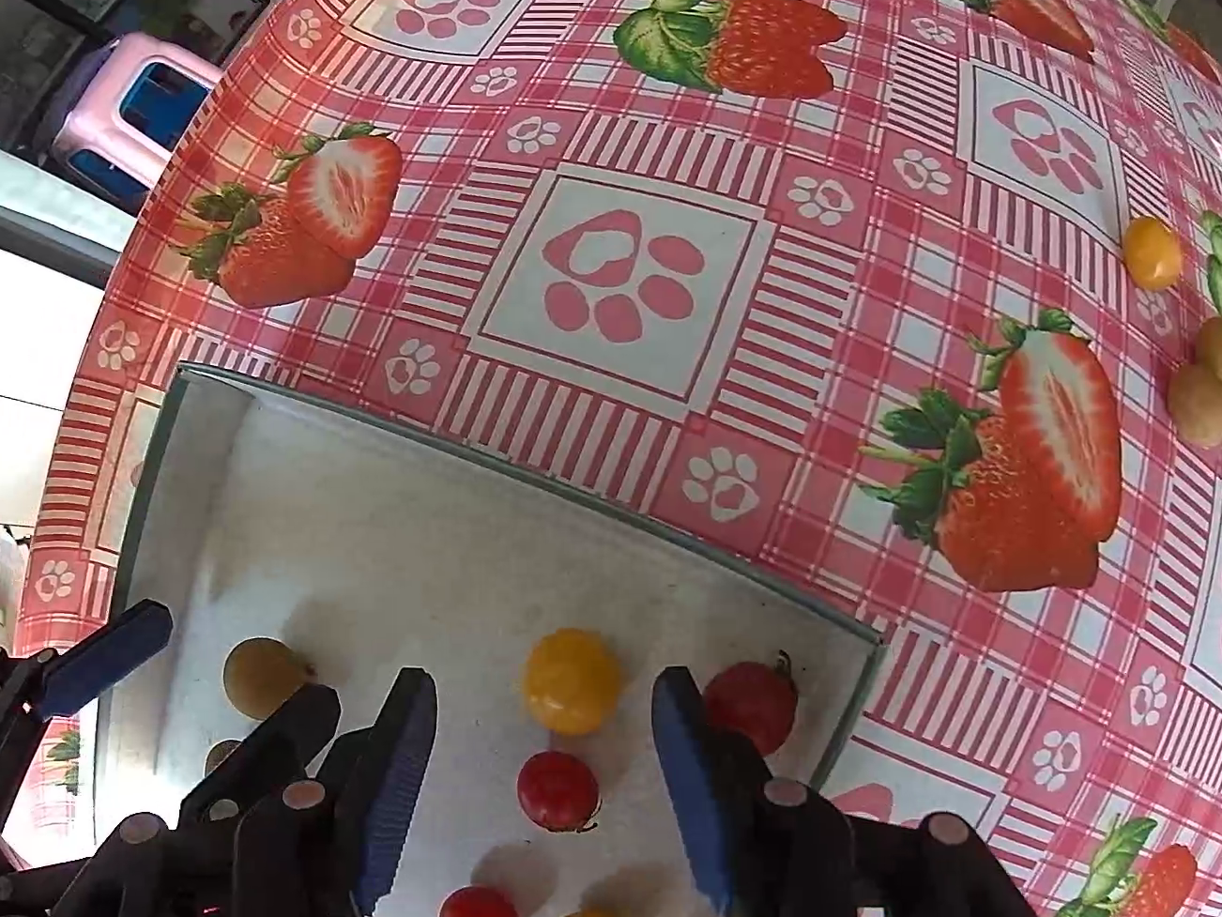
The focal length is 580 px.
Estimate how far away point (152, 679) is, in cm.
17.9
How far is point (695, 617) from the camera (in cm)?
13.5
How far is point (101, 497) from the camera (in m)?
0.175
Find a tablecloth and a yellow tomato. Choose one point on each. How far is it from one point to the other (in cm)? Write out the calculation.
Tablecloth: pixel (744, 180), depth ≈ 14.0 cm
Yellow tomato: pixel (572, 682), depth ≈ 12.8 cm
Gap in the image plane ≈ 14.9 cm
Depth gap = 14.0 − 12.8 = 1.2 cm
Distance = √(gap in the image plane² + depth gap²) = √(14.9² + 1.2²) = 14.9 cm
